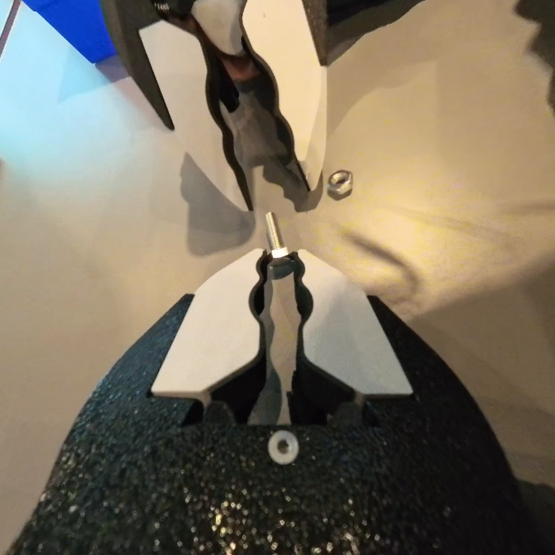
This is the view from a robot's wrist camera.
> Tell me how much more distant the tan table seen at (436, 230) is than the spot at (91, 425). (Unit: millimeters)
75
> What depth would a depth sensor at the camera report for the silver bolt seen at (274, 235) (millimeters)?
138
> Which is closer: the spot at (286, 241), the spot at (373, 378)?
spot at (373, 378)
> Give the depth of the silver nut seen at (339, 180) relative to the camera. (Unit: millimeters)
155
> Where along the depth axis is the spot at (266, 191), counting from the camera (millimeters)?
168
